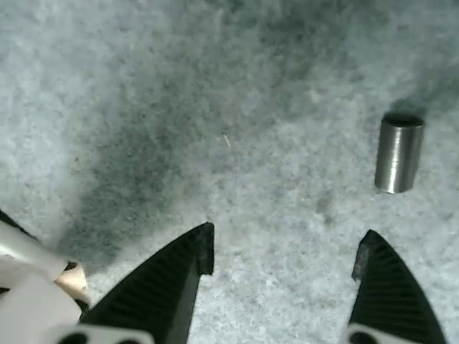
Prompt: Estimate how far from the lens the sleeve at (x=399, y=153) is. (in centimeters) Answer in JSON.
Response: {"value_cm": 15}

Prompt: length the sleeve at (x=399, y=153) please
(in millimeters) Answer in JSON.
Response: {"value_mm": 39}

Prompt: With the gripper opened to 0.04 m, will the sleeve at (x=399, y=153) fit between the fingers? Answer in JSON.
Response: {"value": true}

